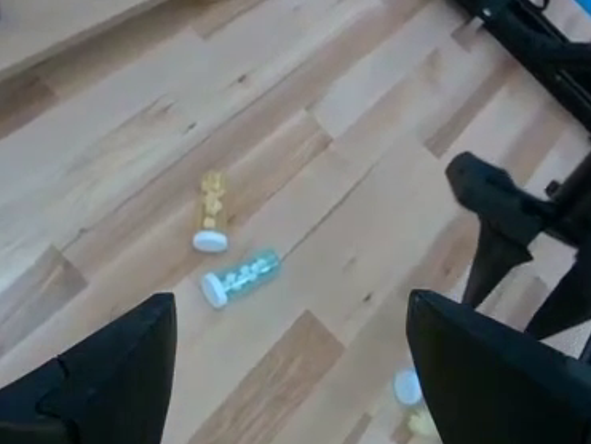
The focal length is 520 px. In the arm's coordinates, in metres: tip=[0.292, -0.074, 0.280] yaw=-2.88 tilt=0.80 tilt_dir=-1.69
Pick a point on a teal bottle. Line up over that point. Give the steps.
Teal bottle: at (240, 277)
Where the gripper would land: (117, 396)
Gap right in the picture ≈ 0.087 m
Gap up in the picture ≈ 0.092 m
Picture right, in the arm's axes = (cos(yaw), sin(yaw)) = (cos(-2.88), sin(-2.88)) = (-0.966, -0.259)
Picture up, in the arm's axes = (-sin(yaw), cos(yaw)) = (0.259, -0.966)
Move = gap right × picture right + gap up × picture up = 0.087 × (-0.966, -0.259) + 0.092 × (0.259, -0.966) = (-0.060, -0.111) m
New position = tip + move = (0.292, -0.074) + (-0.060, -0.111) = (0.232, -0.185) m
Distance to move = √((-0.060)² + (-0.111)²) = 0.126 m
Lined up to begin with (within 0.02 m)? 0.126 ≥ 0.02, so no
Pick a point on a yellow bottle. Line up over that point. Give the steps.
Yellow bottle: at (211, 213)
Where the gripper would land: (117, 396)
Gap right in the picture ≈ 0.063 m
Gap up in the picture ≈ 0.146 m
Picture right, in the arm's axes = (cos(yaw), sin(yaw)) = (cos(-2.88), sin(-2.88)) = (-0.966, -0.259)
Picture up, in the arm's axes = (-sin(yaw), cos(yaw)) = (0.259, -0.966)
Move = gap right × picture right + gap up × picture up = 0.063 × (-0.966, -0.259) + 0.146 × (0.259, -0.966) = (-0.023, -0.157) m
New position = tip + move = (0.292, -0.074) + (-0.023, -0.157) = (0.269, -0.231) m
Distance to move = √((-0.023)² + (-0.157)²) = 0.159 m
Lined up to begin with (within 0.02 m)? 0.159 ≥ 0.02, so no
